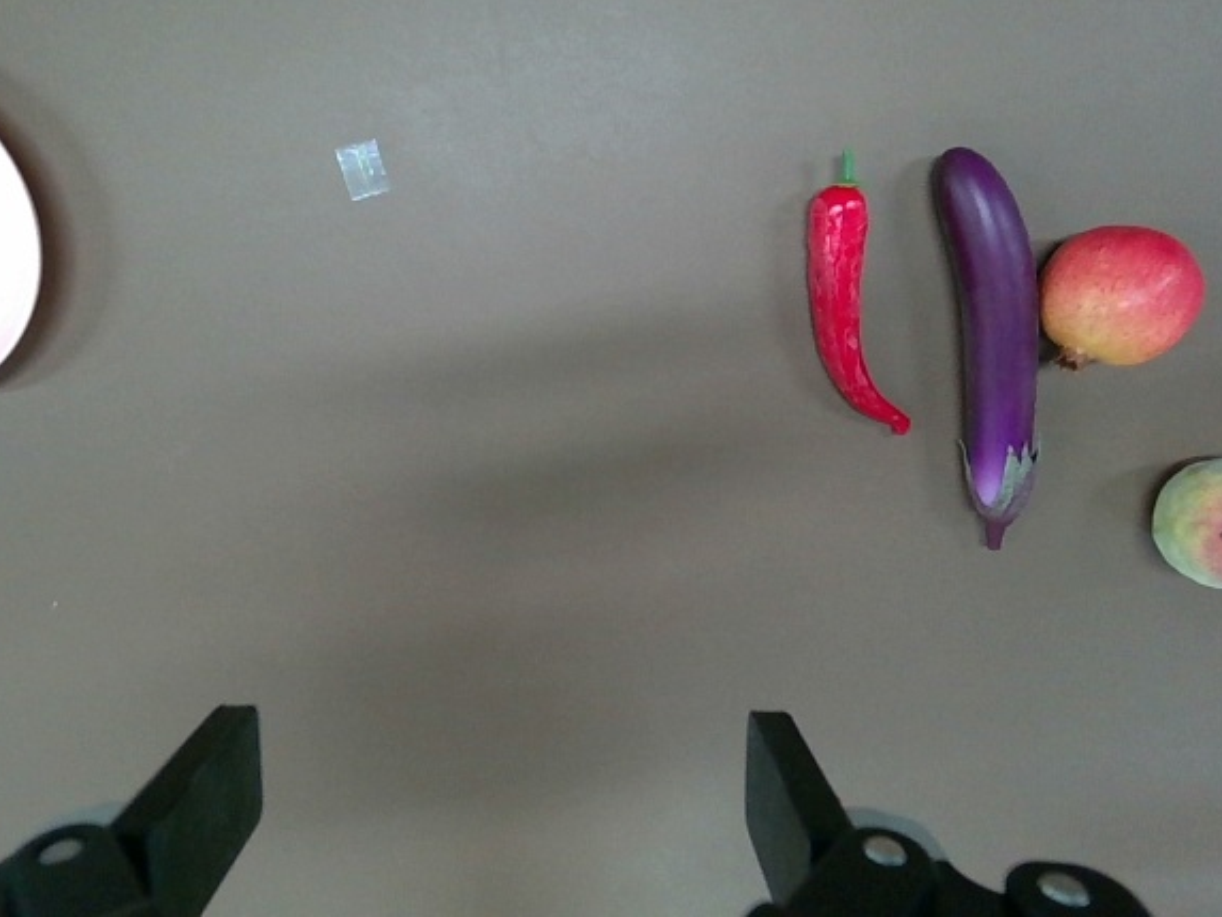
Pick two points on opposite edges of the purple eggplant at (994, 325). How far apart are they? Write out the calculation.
Physical size: about 22.2 cm
Endpoints: (974, 152), (1017, 514)
Apparent size = sqrt((1017 - 974)^2 + (514 - 152)^2) = 365 px
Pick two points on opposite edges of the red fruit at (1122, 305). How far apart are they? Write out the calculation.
Physical size: about 7.5 cm
Endpoints: (1122, 227), (1122, 363)
Apparent size = 363 - 227 = 136 px
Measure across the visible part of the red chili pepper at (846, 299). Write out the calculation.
Physical size: about 14.0 cm
Endpoints: (825, 191), (870, 417)
Apparent size = sqrt((870 - 825)^2 + (417 - 191)^2) = 230 px
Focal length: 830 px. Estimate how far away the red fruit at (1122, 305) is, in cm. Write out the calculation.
Distance from the camera = focal length * physical size / apparent size = 830 * 7.5 / 136 = 45.8 cm
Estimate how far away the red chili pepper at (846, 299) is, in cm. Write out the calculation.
Distance from the camera = focal length * physical size / apparent size = 830 * 14.0 / 230 = 50.5 cm
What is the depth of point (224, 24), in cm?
45.7
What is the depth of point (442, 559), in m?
0.54
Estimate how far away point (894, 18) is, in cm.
46.1
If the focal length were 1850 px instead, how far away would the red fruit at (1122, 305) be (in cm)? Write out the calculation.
Distance from the camera = focal length * physical size / apparent size = 1850 * 7.5 / 136 = 102.0 cm
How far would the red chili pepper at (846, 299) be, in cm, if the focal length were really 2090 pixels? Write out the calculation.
Distance from the camera = focal length * physical size / apparent size = 2090 * 14.0 / 230 = 127.2 cm
